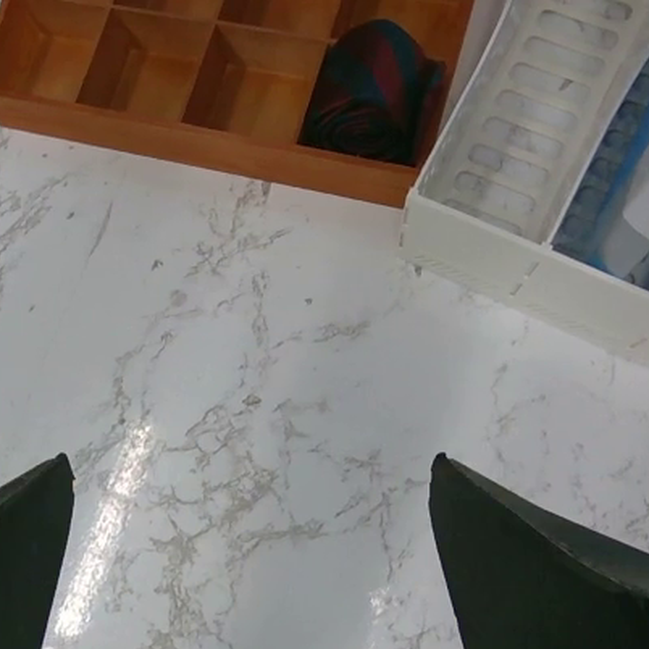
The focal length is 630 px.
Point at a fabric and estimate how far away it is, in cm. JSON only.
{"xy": [373, 105], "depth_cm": 39.6}
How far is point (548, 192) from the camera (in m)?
0.44
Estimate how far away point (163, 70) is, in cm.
50.2
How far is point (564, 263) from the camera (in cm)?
34.6
